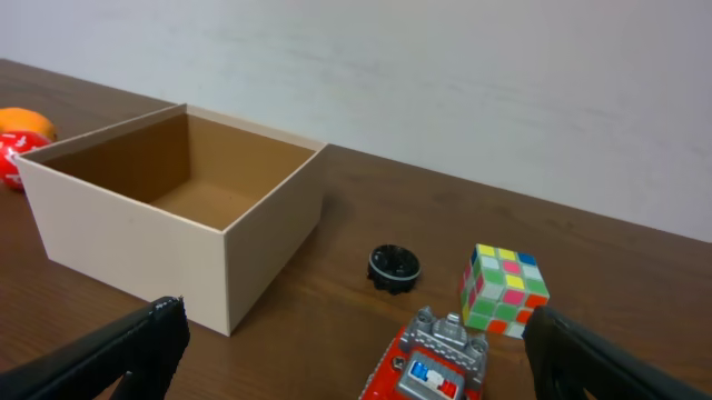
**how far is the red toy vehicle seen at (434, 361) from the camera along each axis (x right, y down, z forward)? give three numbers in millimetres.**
(49, 97, 214)

